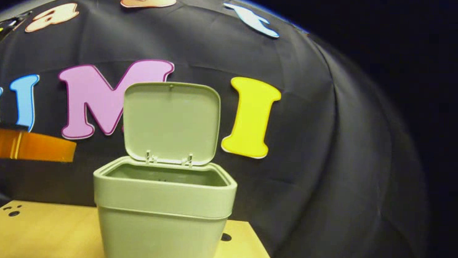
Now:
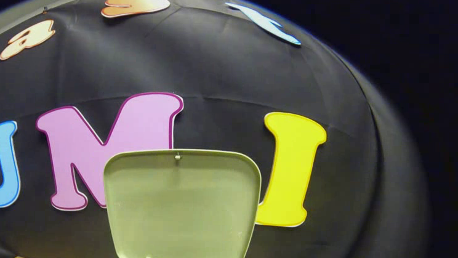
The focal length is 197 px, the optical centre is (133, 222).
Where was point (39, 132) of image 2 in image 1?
[59, 82]
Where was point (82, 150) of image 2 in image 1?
[96, 93]
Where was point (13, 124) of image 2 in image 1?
[36, 76]
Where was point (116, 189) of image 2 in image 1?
[128, 104]
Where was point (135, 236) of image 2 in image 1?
[138, 136]
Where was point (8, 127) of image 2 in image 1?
[30, 79]
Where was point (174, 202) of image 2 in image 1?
[168, 113]
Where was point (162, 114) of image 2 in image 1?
[158, 73]
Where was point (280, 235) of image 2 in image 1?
[246, 168]
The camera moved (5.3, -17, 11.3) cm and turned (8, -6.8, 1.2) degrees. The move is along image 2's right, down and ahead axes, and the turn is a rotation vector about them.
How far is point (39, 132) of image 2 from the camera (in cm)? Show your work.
In image 1: (59, 82)
Lens distortion: too large to triangulate
Depth by eye ≈ 40.9 cm
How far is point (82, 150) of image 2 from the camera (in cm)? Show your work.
In image 1: (96, 93)
Lens distortion: too large to triangulate
Depth by eye ≈ 40.9 cm
